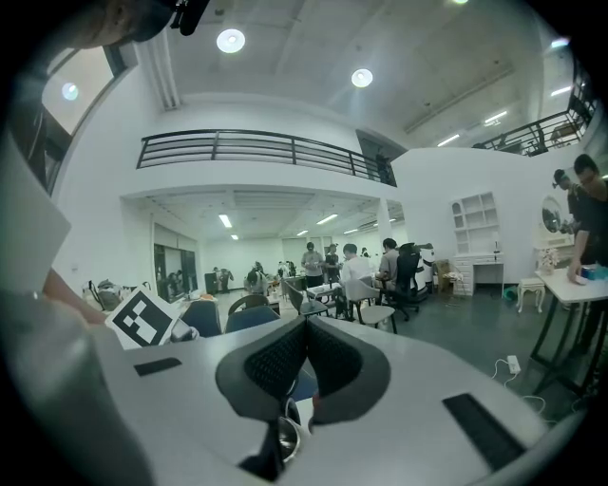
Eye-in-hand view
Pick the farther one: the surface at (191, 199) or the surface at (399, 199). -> surface at (399, 199)
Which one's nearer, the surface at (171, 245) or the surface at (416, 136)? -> surface at (171, 245)
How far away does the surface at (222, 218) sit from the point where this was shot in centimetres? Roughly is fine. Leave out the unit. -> 359
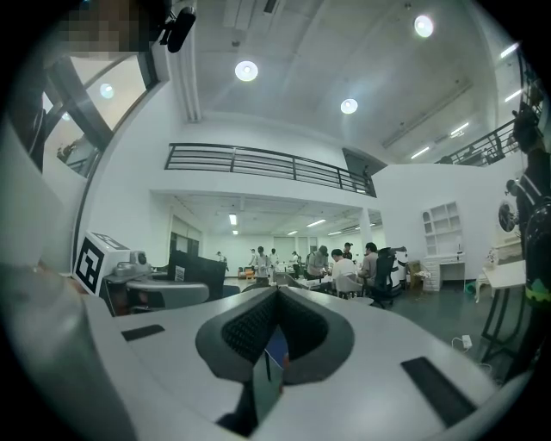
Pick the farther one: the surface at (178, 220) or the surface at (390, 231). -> surface at (178, 220)
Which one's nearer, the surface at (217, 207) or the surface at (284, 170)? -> surface at (284, 170)
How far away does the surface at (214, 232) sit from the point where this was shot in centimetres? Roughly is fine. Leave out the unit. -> 696
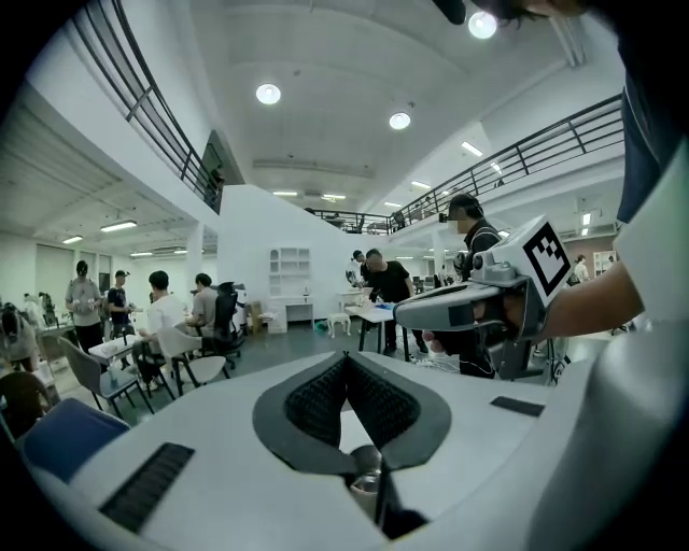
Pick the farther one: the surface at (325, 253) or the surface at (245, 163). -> surface at (245, 163)
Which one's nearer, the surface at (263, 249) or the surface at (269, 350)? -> surface at (269, 350)
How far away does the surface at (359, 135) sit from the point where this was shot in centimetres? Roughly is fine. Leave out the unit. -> 495
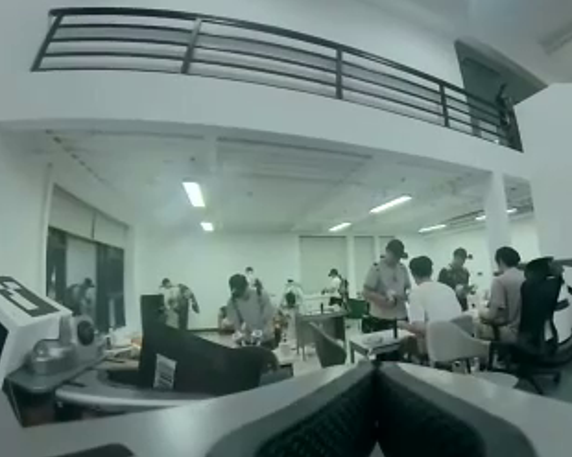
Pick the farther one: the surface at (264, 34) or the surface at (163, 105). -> surface at (264, 34)
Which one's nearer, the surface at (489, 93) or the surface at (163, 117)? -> surface at (163, 117)
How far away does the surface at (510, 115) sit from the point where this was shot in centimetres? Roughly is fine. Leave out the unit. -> 381
